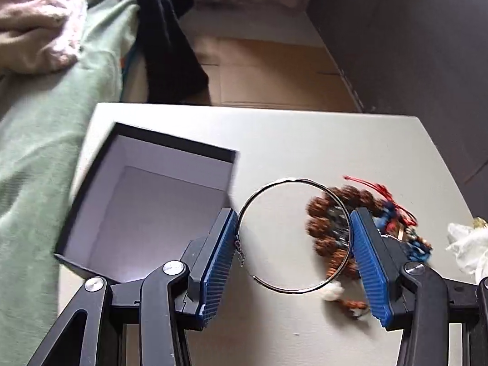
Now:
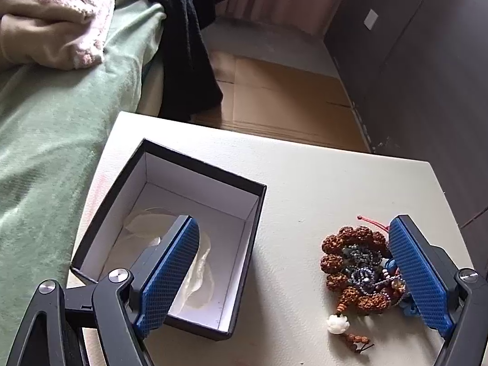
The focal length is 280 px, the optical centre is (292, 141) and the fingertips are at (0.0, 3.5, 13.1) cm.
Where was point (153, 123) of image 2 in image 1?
[129, 108]
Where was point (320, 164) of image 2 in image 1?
[302, 128]
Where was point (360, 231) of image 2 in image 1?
[346, 191]
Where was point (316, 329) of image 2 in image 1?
[308, 297]
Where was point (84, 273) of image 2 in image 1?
[72, 261]
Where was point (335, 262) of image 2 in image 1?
[321, 225]
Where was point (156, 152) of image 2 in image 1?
[130, 133]
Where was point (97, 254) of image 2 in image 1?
[83, 242]
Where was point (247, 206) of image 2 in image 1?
[223, 176]
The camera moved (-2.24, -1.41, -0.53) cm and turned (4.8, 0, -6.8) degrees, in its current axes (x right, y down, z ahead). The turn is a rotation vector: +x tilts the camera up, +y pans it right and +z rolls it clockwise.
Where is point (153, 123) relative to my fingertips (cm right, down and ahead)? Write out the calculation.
Same point in image 1: (129, 108)
Lens distortion: too large to triangulate
Depth ≈ 27.1 cm
Right of the camera ≈ -14.8 cm
Down from the camera ≈ -1.9 cm
From the fingertips = (right, down, depth) - fingertips = (-14.8, -1.9, 27.1) - (0.0, 3.5, 13.1) = (-14.8, -5.4, 14.0) cm
Would the fingertips close on that exact spot? no
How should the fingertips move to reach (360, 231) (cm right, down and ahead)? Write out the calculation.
Same point in image 1: (346, 191)
Lens distortion: too large to triangulate
Depth ≈ 24.4 cm
Right of the camera ≈ 6.3 cm
Down from the camera ≈ 8.3 cm
From the fingertips = (right, down, depth) - fingertips = (6.3, 8.3, 24.4) - (0.0, 3.5, 13.1) = (6.3, 4.8, 11.3) cm
Would the fingertips close on that exact spot? no
